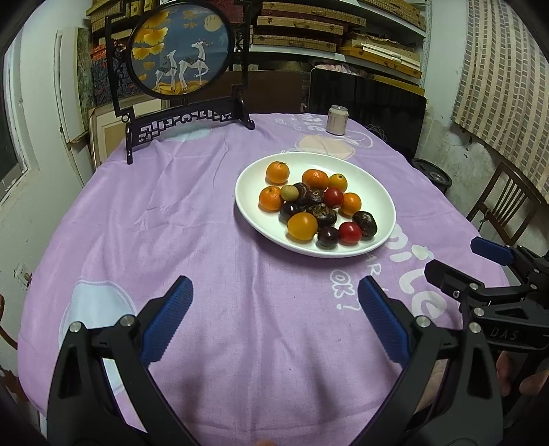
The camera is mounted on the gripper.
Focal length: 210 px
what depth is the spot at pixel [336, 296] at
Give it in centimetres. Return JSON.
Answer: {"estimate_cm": 22.6}
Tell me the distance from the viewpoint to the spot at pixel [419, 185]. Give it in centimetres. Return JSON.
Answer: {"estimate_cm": 41.5}
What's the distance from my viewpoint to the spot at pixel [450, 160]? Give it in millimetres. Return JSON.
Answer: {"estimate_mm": 1132}
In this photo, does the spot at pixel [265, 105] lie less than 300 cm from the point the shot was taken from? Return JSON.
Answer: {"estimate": true}
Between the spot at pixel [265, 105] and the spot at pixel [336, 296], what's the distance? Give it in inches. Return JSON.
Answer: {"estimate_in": 48.8}
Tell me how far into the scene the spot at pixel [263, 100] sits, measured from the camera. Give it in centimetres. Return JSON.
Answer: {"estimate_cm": 115.3}
